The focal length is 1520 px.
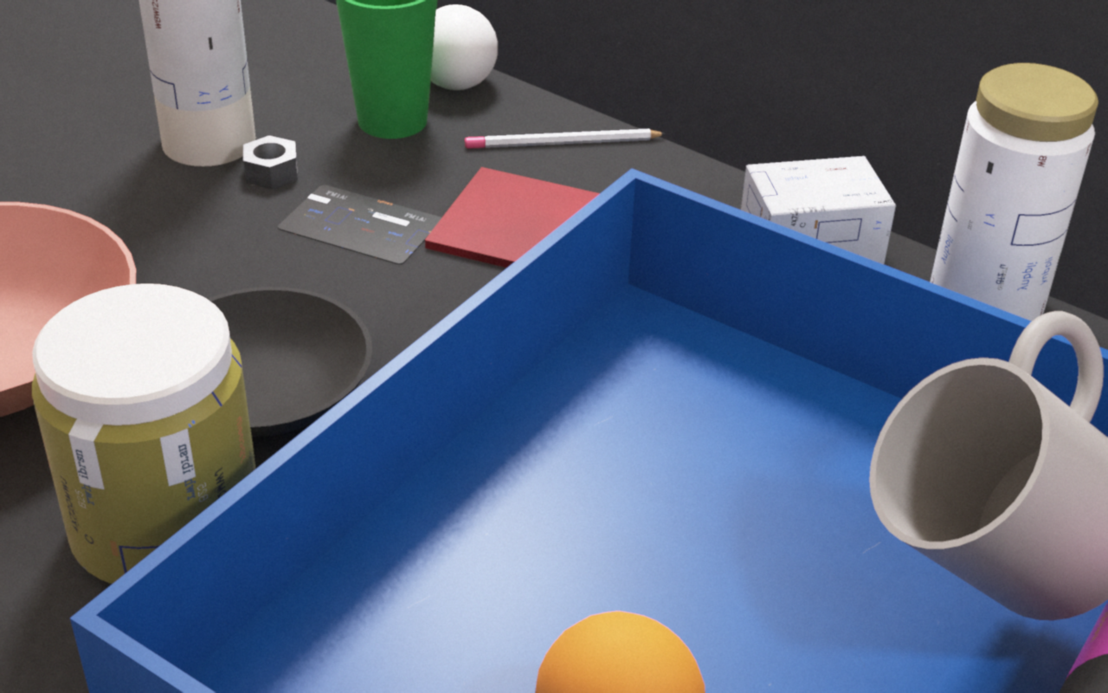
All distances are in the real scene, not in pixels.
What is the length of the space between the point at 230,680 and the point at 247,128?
1.428ft

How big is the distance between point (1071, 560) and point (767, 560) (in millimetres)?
152

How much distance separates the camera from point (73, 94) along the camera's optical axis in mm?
1034

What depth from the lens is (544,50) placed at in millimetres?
1317

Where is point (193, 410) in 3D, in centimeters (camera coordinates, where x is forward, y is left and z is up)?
(63.7, 15.1, -2.7)

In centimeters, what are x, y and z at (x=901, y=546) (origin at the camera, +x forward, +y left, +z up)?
(71.9, -16.4, -9.4)

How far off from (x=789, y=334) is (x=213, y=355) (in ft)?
1.078

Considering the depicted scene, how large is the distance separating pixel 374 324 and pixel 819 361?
0.806 feet

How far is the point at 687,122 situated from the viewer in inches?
49.43

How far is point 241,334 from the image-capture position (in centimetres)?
81.7

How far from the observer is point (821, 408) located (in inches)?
31.29

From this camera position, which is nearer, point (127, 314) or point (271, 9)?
point (127, 314)

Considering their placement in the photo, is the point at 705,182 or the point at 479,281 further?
the point at 705,182

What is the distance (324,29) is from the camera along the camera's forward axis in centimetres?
111.7

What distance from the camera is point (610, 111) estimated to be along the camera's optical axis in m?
1.303

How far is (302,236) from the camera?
0.910 metres

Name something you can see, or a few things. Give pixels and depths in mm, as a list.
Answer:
- box [824, 202]: 862 mm
- jar [1015, 186]: 788 mm

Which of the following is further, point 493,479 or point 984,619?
point 493,479
